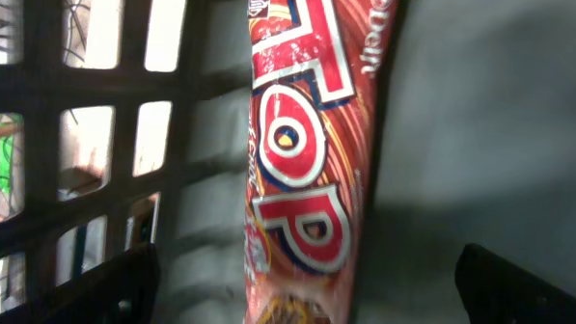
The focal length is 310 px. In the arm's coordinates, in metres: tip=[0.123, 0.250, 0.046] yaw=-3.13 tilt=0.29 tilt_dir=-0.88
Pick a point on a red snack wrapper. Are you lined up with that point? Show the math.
Red snack wrapper: at (320, 16)
Where the gripper would land: (308, 242)
Offset right in the picture ≈ 0.003 m
Offset up in the picture ≈ 0.071 m
Picture right, in the arm's axes = (cos(yaw), sin(yaw)) = (cos(-3.13), sin(-3.13)) = (-1.000, -0.012)
Picture up, in the arm's axes = (-sin(yaw), cos(yaw)) = (0.012, -1.000)
Move = offset right × picture right + offset up × picture up = 0.003 × (-1.000, -0.012) + 0.071 × (0.012, -1.000) = (-0.002, -0.071) m
Target = tip + move = (0.123, 0.250) + (-0.002, -0.071) = (0.121, 0.179) m
Length of the move = √((-0.002)² + (-0.071)²) = 0.071 m
Lined up (within 0.02 m)? 0.071 ≥ 0.02, so no
